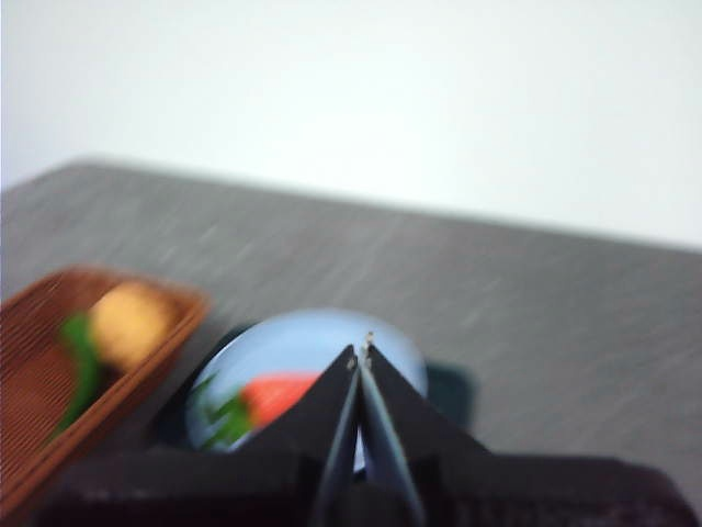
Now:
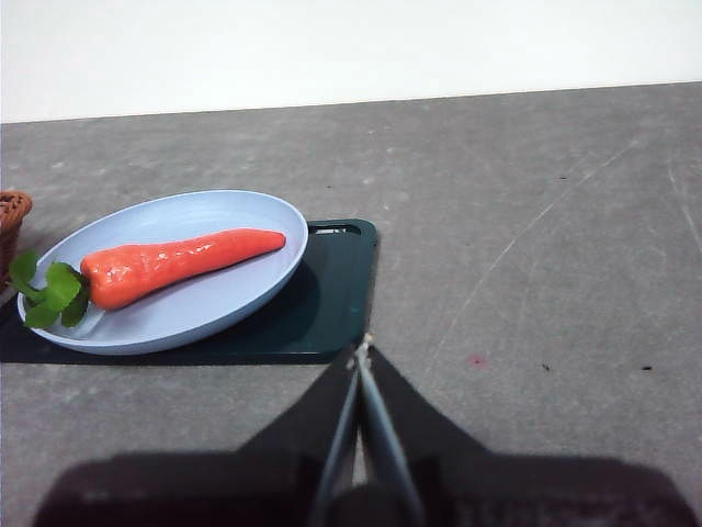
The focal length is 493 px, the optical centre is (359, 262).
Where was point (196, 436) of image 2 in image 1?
out of view
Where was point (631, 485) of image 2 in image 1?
on the gripper
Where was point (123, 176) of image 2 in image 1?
[263, 261]
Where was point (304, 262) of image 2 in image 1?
hidden
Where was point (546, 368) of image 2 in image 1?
out of view
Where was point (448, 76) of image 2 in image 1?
[556, 208]
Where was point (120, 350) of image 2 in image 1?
hidden
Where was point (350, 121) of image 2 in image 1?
[459, 237]
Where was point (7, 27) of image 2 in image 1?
[179, 96]
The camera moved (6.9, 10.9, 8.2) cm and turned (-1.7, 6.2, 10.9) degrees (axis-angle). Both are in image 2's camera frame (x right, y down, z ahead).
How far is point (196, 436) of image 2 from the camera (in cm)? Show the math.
In image 1: out of view, so can't triangulate
Depth by eye: about 25.8 cm
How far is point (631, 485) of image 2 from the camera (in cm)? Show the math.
In image 1: it moves with the camera, so can't triangulate
Depth by eye: about 5.4 cm
